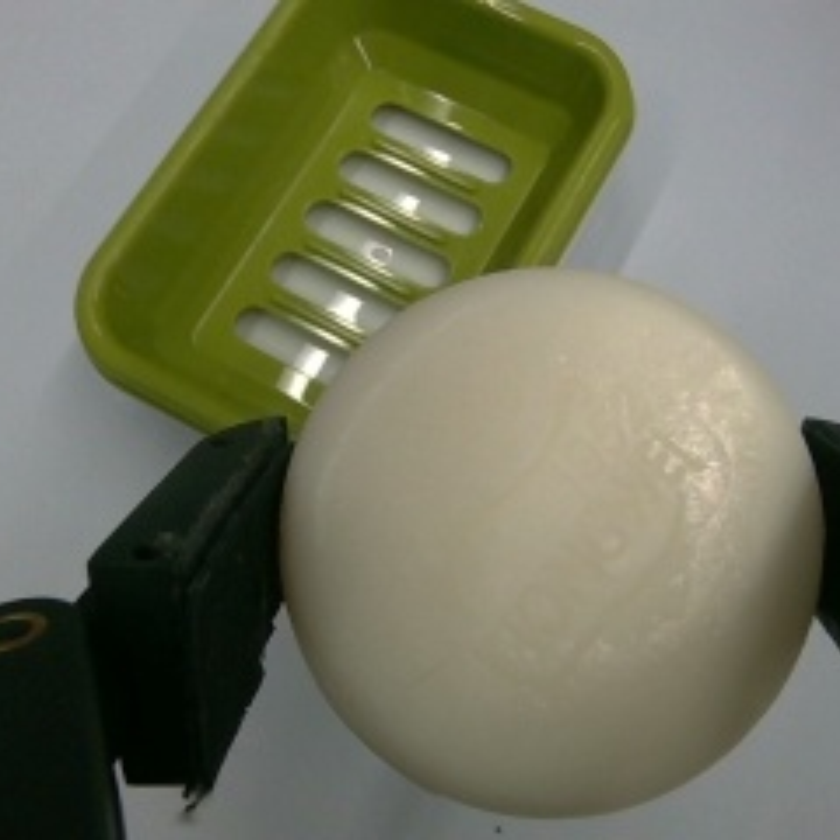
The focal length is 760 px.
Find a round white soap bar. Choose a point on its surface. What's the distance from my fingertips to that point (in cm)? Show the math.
Where the fingertips would meet: pixel (545, 463), depth ≈ 11.2 cm
Round white soap bar: pixel (551, 516), depth ≈ 7.9 cm
Ahead = object depth − fingertip depth = 7.9 − 11.2 = -3.3 cm
Right of the fingertips ≈ -0.2 cm
Down from the fingertips ≈ 0.4 cm
Distance = √(ahead² + right² + down²) = √((-3.3)² + (-0.2)² + 0.4²) = 3.3 cm
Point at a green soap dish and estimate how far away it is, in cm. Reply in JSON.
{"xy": [386, 166], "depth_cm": 21.1}
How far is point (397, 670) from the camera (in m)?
0.079
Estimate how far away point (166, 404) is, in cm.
16.5
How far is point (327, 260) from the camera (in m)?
0.203
